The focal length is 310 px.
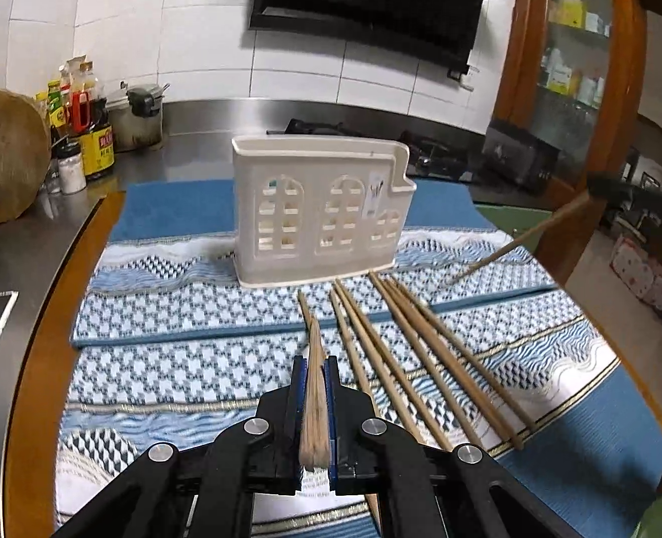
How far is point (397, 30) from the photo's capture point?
88.5 centimetres

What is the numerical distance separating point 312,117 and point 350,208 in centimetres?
90.7

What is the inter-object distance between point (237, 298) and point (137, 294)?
0.11 m

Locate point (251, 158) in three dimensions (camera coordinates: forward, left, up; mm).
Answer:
(235, 64, 91)

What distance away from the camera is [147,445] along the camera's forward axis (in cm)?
16.6

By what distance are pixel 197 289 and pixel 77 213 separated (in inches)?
15.12

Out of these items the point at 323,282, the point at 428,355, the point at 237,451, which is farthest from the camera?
the point at 323,282

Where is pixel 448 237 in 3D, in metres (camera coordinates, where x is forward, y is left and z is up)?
(0.484, -0.193, 0.054)

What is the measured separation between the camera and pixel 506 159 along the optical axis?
3.407ft

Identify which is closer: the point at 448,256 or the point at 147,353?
the point at 147,353

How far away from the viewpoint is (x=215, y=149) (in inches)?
30.77

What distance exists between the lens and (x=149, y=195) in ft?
1.43

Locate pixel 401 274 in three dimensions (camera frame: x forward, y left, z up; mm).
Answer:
(377, -87, -7)

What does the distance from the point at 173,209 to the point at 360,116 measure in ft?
3.03

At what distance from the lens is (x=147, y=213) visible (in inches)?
15.95

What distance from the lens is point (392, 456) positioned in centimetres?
6.0

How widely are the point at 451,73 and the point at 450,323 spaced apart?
1.28 meters

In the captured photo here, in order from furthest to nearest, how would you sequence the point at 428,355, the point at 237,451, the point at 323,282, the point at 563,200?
the point at 563,200 → the point at 323,282 → the point at 428,355 → the point at 237,451

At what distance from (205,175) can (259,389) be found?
53.2cm

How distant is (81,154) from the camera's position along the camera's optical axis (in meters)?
0.48

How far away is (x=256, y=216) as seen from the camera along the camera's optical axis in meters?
0.27

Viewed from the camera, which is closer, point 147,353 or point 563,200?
point 147,353

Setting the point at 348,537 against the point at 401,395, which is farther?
the point at 401,395
